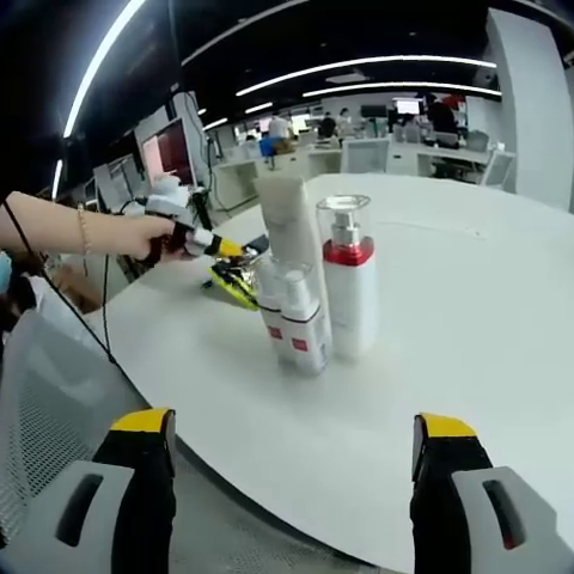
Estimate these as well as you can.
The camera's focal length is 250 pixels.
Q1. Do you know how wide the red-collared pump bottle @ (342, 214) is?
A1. About 4.3 cm across.

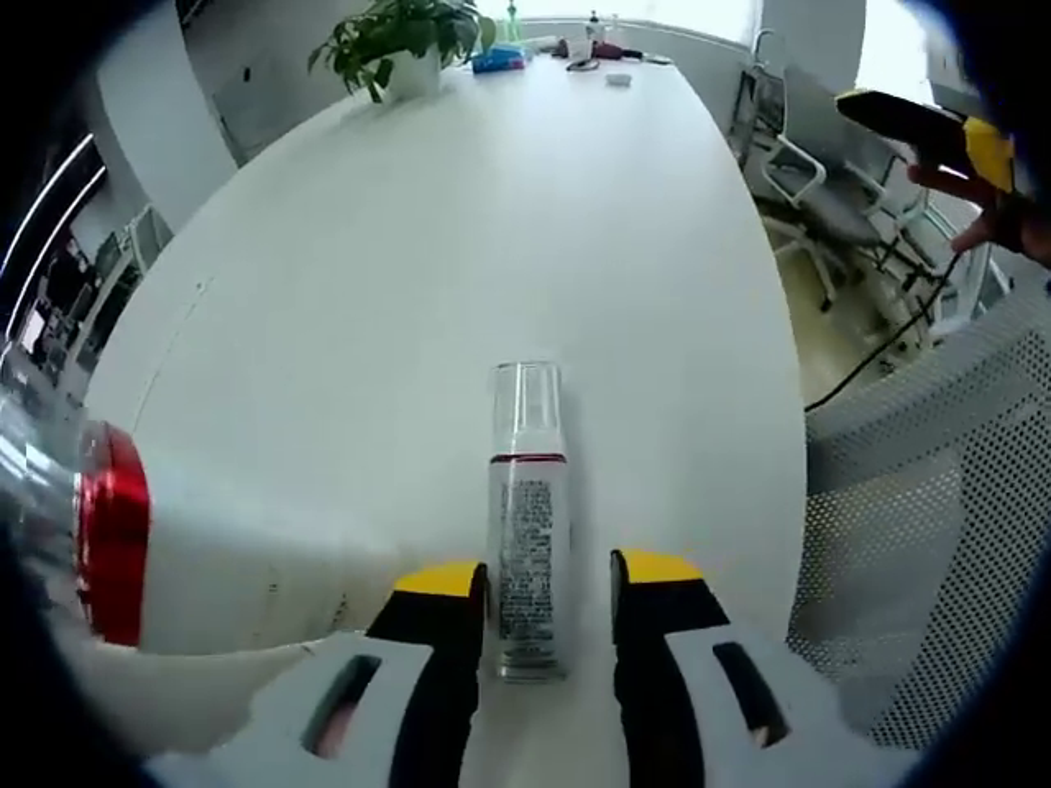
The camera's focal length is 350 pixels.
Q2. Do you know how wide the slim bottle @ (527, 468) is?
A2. About 2.6 cm across.

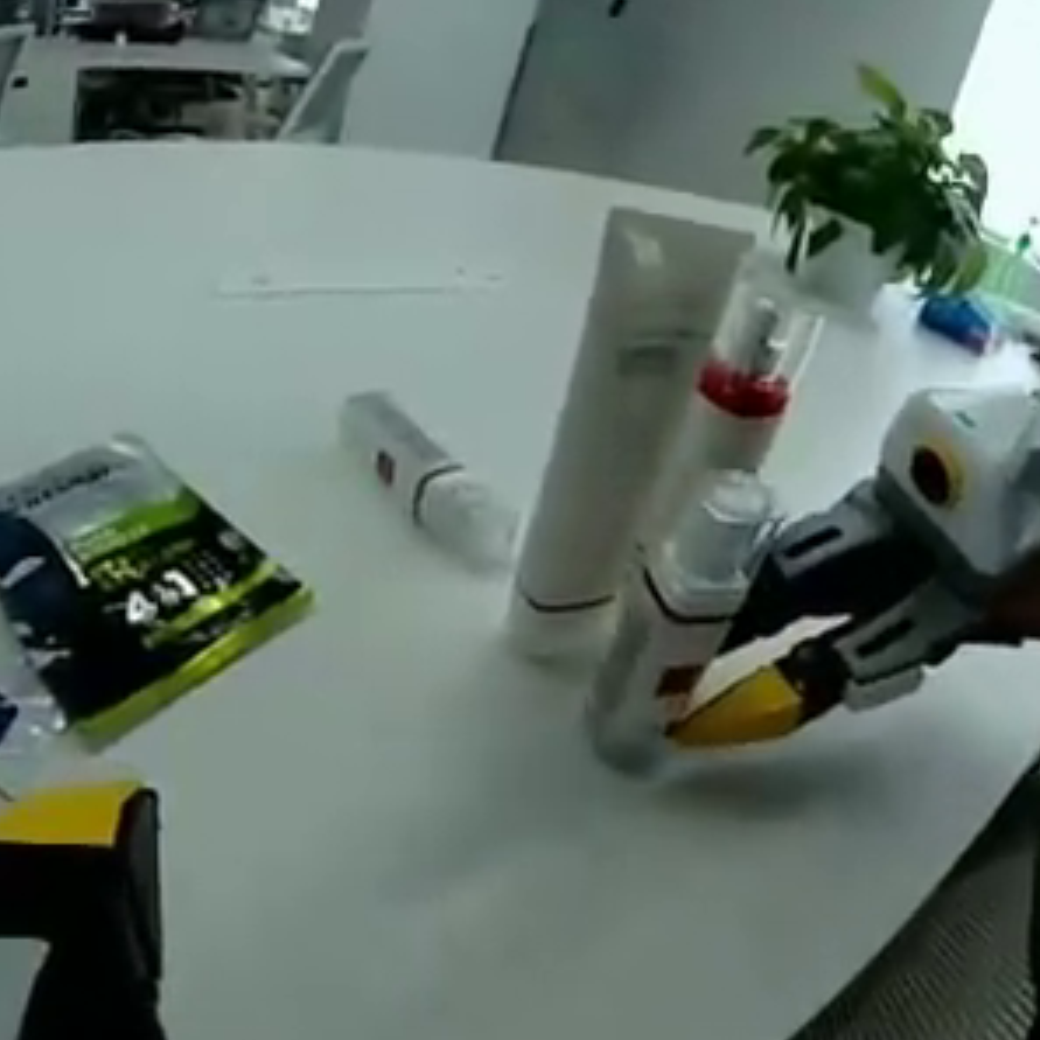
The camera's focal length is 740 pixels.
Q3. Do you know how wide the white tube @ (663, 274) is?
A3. About 4.0 cm across.

